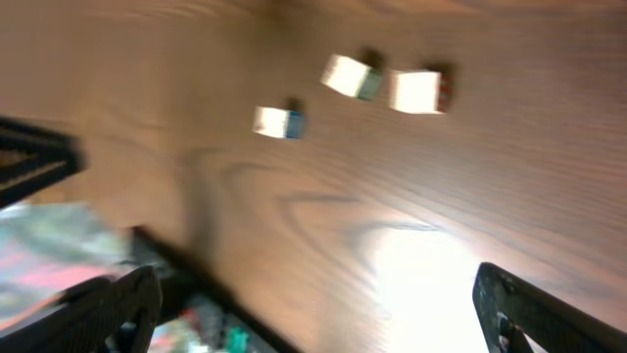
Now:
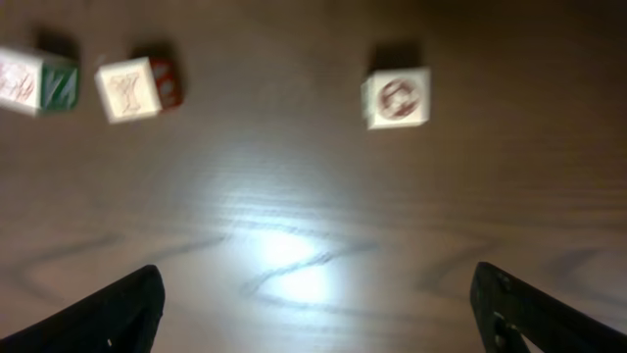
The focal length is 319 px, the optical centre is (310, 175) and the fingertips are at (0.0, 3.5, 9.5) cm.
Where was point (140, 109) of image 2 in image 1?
[417, 109]
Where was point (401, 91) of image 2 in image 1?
out of view
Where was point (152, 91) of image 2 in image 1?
[432, 95]
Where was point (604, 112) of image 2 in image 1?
out of view
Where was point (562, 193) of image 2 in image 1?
out of view
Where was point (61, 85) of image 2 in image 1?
[368, 86]
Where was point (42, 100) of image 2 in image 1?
[356, 92]
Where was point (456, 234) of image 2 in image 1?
out of view
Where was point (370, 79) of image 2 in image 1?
out of view
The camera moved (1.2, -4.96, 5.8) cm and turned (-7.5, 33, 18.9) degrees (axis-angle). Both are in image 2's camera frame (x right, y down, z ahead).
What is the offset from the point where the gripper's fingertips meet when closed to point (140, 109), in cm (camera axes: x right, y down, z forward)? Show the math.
Same point in image 1: (417, 109)
Lens distortion: small
With the camera's turn undone = (417, 109) rotated by (7.5, -33, -18.9) degrees = (195, 62)
Parallax in x = 195 − 140 = 55 px
Pixels from centre = 195 − 310 = -115 px
Depth = (focal length × move right − pixels from centre × move ahead) ÷ parallax = (319 × 1.2 − (-115) × 5.8) ÷ 55 = (382.8 − (-667)) ÷ 55 = 1049.8 ÷ 55 = 19.1 cm
Right of the camera = (x − centre x) × depth ÷ focal length = (140 − 310) × 19.1 ÷ 319 = -10.2 cm
Down from the camera = (y − centre y) × depth ÷ focal length = (109 − 175) × 19.1 ÷ 319 = -4.0 cm
Offset = (right, down, depth) − fingertips = (-10.2, -4.0, 19.1) − (0.0, 3.5, 9.5) = (-10.2, -7.5, 9.6) cm
Between the fingers? no
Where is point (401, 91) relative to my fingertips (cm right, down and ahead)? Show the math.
Same point in image 1: out of view, so can't triangulate
Estimated depth ≈ 17.4 cm
Right of the camera = (x − centre x) × depth ÷ focal length = (401 − 310) × 17.4 ÷ 319 = 5.0 cm
Down from the camera = (y − centre y) × depth ÷ focal length = (91 − 175) × 17.4 ÷ 319 = -4.6 cm
Offset = (right, down, depth) − fingertips = (5.0, -4.6, 17.4) − (0.0, 3.5, 9.5) = (5.0, -8.1, 7.9) cm
Between the fingers? no
